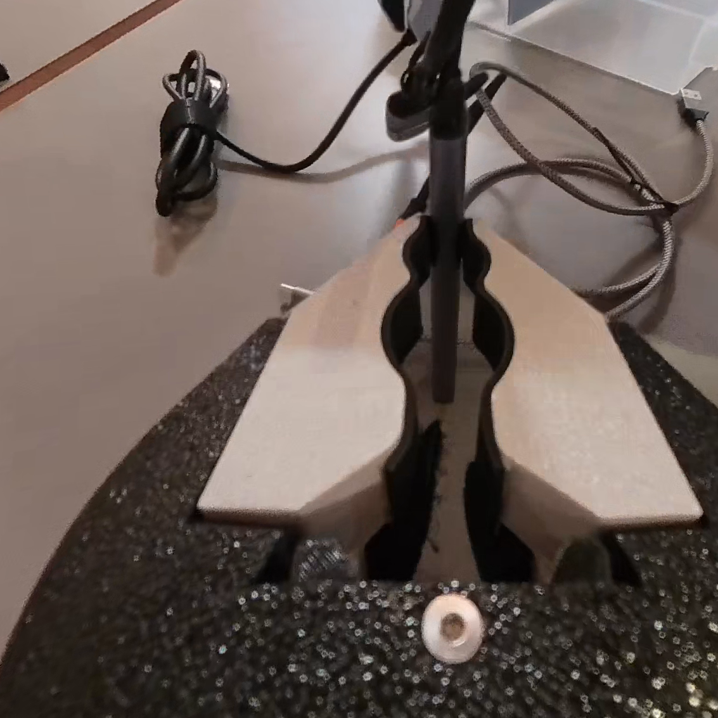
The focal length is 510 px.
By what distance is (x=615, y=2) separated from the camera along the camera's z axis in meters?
0.254

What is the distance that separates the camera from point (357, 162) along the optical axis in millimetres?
272

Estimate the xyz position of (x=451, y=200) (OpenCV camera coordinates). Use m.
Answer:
(0.023, -0.039, 0.117)

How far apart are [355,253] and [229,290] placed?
57mm

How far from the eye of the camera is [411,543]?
0.555ft

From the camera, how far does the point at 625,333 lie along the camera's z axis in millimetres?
86

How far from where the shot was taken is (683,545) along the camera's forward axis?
0.195 ft

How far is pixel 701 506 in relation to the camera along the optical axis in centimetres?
6.2

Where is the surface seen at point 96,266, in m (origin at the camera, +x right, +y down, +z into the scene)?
(-0.117, -0.046, 0.254)

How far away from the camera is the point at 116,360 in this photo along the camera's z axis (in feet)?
0.735

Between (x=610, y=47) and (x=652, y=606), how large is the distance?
1.127ft

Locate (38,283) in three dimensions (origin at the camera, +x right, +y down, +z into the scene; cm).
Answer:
(-13.8, -3.8, 25.3)

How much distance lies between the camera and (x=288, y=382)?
0.285ft

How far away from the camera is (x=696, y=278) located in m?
0.200
